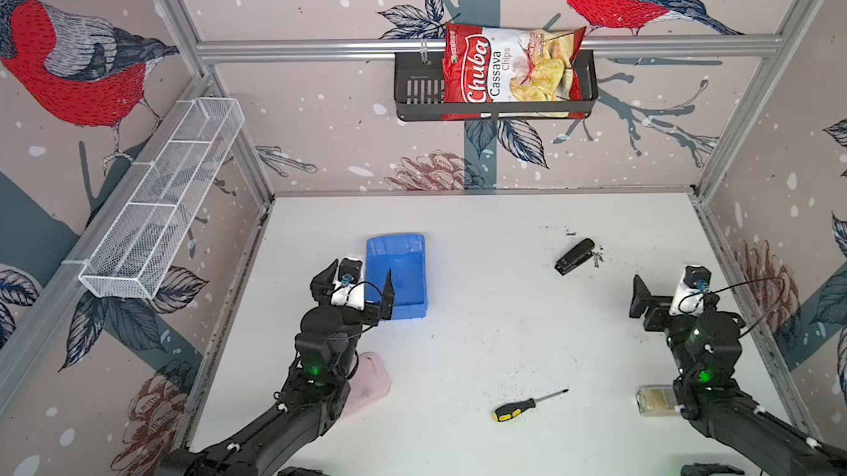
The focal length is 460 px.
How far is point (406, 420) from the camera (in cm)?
85.7
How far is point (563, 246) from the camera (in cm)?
110.4
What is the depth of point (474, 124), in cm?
112.6
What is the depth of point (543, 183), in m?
1.253
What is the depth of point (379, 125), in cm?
112.1
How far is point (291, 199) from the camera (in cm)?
125.9
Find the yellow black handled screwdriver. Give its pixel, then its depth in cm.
(512, 410), 84.5 cm
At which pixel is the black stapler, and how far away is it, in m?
(581, 253), 1.060 m
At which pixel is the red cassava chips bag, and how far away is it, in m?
(491, 72), 0.893 m
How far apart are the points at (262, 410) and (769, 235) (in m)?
1.088
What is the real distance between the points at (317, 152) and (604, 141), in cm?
73.3
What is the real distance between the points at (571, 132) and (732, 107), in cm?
36.8
